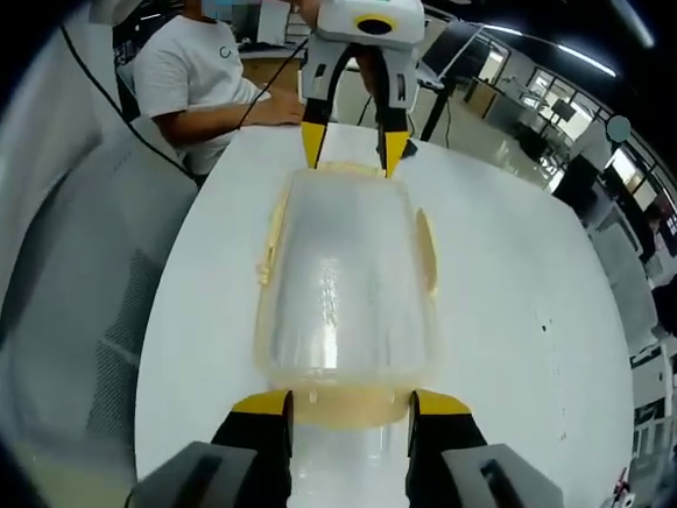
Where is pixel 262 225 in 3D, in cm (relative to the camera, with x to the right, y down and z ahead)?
(-10.4, -4.0, 32.6)

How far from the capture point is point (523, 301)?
1.071 ft

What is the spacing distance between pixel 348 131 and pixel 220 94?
1.483ft

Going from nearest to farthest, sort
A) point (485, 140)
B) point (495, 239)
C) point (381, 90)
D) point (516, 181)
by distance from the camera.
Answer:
1. point (381, 90)
2. point (495, 239)
3. point (516, 181)
4. point (485, 140)

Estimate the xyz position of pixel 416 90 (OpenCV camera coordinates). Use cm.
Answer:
(6.6, -14.6, 17.4)

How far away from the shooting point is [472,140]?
2.525 metres

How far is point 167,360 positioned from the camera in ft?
0.665

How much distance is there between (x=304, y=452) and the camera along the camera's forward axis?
178mm

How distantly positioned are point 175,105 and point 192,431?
29.23 inches

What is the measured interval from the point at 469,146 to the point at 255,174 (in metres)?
2.820

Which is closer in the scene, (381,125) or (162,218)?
(381,125)

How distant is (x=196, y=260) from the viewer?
0.279 m

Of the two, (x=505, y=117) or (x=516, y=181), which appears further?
(x=505, y=117)

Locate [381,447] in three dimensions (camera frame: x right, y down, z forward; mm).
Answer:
(42, 196, 190)

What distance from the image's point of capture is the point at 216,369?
0.211m

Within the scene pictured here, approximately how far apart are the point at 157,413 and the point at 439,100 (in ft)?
3.297

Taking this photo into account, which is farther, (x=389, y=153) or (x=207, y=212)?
(x=207, y=212)

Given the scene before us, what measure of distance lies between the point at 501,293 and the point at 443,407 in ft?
1.081

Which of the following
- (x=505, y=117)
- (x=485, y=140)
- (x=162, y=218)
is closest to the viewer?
(x=162, y=218)

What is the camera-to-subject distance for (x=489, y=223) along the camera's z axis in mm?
424

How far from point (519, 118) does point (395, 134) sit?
4.984m

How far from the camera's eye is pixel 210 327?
23.5 centimetres

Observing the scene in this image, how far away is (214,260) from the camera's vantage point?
28.3 centimetres
